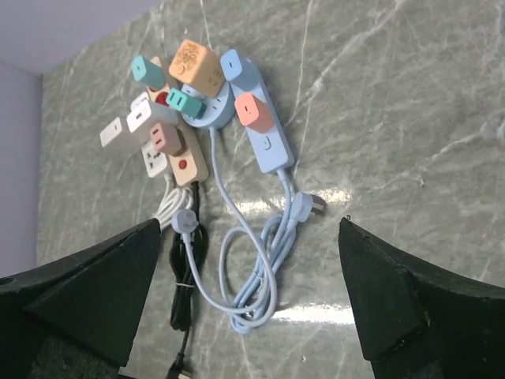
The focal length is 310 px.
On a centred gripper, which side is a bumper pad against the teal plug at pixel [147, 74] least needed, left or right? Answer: right
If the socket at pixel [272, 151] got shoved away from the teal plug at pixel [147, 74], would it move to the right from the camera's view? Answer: yes
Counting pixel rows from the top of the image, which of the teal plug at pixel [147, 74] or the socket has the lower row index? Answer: the teal plug
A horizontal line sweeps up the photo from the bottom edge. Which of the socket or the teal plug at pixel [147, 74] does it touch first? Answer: the socket
